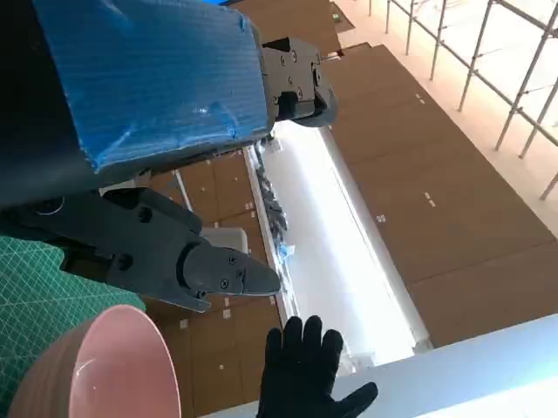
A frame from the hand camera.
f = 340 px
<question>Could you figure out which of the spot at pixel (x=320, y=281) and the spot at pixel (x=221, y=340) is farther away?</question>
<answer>the spot at pixel (x=320, y=281)</answer>
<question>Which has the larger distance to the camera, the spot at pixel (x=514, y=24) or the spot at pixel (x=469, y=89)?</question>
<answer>the spot at pixel (x=469, y=89)</answer>
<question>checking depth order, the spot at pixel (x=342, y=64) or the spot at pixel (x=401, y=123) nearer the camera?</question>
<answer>the spot at pixel (x=401, y=123)</answer>
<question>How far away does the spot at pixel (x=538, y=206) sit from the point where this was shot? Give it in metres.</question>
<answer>2.40 meters</answer>
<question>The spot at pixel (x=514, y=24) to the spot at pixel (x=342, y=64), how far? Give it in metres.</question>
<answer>1.46 meters</answer>
